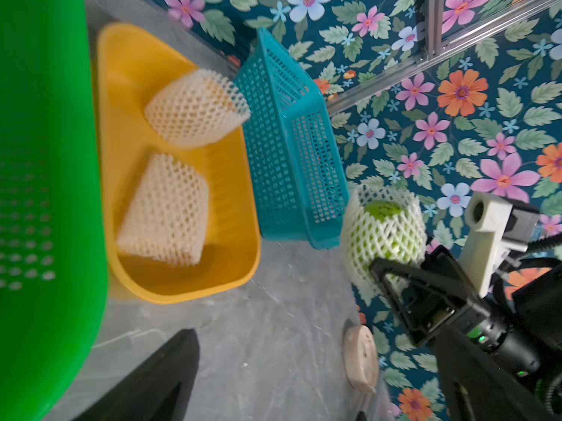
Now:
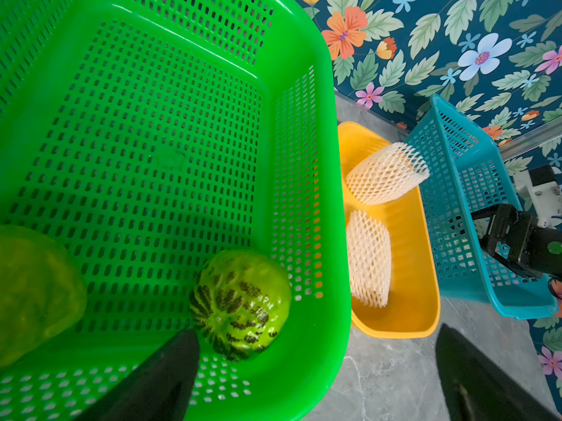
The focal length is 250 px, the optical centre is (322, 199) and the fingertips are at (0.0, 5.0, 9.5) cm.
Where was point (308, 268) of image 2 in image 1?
[31, 240]
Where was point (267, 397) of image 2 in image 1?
out of view
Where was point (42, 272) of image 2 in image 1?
out of view
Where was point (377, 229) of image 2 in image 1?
[188, 177]
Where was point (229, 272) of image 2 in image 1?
out of view
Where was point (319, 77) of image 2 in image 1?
out of view
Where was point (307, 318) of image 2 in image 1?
[30, 311]
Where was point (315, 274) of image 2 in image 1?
[43, 246]
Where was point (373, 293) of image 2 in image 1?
[184, 253]
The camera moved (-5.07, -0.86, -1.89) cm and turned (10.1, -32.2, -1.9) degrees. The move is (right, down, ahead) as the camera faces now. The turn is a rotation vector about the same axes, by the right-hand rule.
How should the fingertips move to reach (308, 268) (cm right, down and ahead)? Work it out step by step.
In image 1: (31, 240)
Lens distortion: small
Corrected for the turn = (31, 240) rotated by (-10.1, 32.2, 1.9) degrees = (239, 261)
Parallax in x = 239 - 308 = -69 px
Pixels from centre = 239 - 322 = -83 px
Depth = (focal length · move right - pixels from centre · move ahead) / parallax = (250 · (-5.07) - (-83) · (-1.89)) / (-69) = (-1267.5 - 156.87) / (-69) = -1424.37 / (-69) = 20.6 cm
Right of the camera ≈ -1.2 cm
Down from the camera ≈ 5.4 cm
Offset = (right, down, depth) - fingertips = (-1.2, 5.4, 20.6) - (0.0, 5.0, 9.5) = (-1.2, 0.4, 11.1) cm
Would closing now pinch that exact spot? no
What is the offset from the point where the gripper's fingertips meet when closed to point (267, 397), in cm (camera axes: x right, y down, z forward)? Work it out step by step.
In image 1: out of view, so can't triangulate
Depth ≈ 14.5 cm
Right of the camera ≈ -3.2 cm
Down from the camera ≈ 10.8 cm
Offset = (right, down, depth) - fingertips = (-3.2, 10.8, 14.5) - (0.0, 5.0, 9.5) = (-3.2, 5.8, 5.0) cm
Would closing now pinch that exact spot? no
